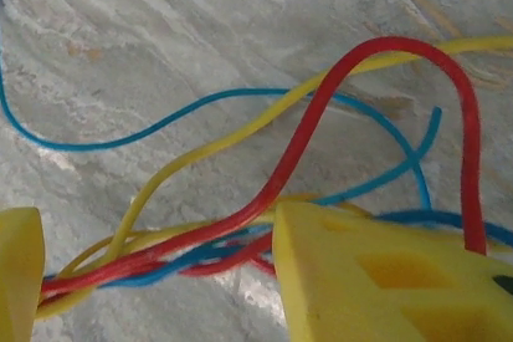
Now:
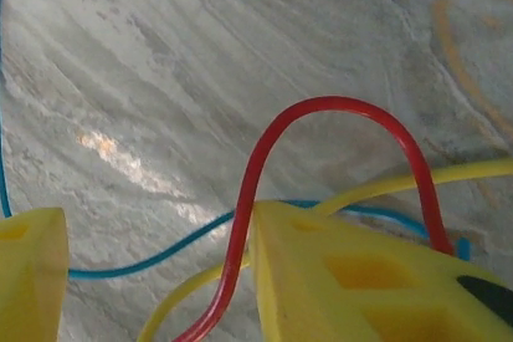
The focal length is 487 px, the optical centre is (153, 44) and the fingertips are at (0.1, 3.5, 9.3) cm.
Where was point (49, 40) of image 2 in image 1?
out of view
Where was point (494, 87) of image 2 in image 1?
out of view
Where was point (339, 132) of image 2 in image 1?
[294, 22]
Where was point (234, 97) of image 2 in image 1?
[206, 1]
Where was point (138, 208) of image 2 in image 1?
[122, 109]
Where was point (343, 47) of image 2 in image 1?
out of view
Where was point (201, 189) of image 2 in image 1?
[178, 85]
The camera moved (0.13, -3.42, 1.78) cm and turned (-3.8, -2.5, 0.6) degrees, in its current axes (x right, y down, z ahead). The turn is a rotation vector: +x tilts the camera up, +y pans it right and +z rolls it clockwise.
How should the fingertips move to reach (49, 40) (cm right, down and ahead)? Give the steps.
In image 1: out of view, so can't triangulate
Depth by eye ≈ 13.7 cm
Right of the camera = (x - centre x) · depth / focal length = (49 - 153) · 13.7 / 487 = -2.9 cm
Down from the camera = (y - centre y) · depth / focal length = (40 - 44) · 13.7 / 487 = -0.1 cm
Offset = (right, down, depth) - fingertips = (-2.9, -0.1, 13.7) - (0.1, 3.5, 9.3) = (-3.0, -3.6, 4.4) cm
Between the fingers? no
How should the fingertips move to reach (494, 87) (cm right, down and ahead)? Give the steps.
In image 1: out of view, so can't triangulate
Depth by eye ≈ 9.7 cm
Right of the camera = (x - centre x) · depth / focal length = (494 - 153) · 9.7 / 487 = 6.8 cm
Down from the camera = (y - centre y) · depth / focal length = (87 - 44) · 9.7 / 487 = 0.9 cm
Offset = (right, down, depth) - fingertips = (6.8, 0.9, 9.7) - (0.1, 3.5, 9.3) = (6.7, -2.6, 0.4) cm
Between the fingers? no
